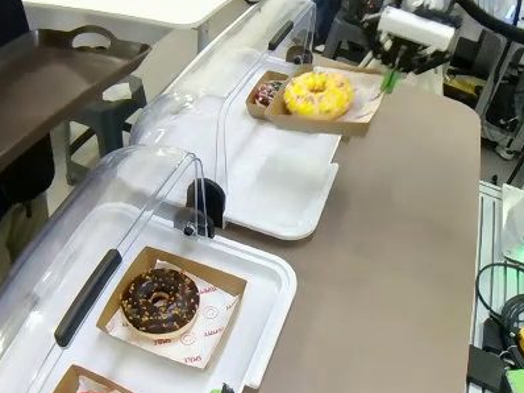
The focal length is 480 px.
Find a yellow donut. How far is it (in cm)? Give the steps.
Position in the image: (315, 95)
Endpoints: (283, 96), (352, 96)
Apparent span = 352 - 283 = 69 px
Real span ~ 9.2 cm
Distance from the camera = focal length * real span / apparent span = 480 * 9.2 / 69 = 64.0 cm
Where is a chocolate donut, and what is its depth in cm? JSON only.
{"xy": [159, 301], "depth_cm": 53.7}
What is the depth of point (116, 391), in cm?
46.5
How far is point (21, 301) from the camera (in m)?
0.339
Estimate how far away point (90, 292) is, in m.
0.339
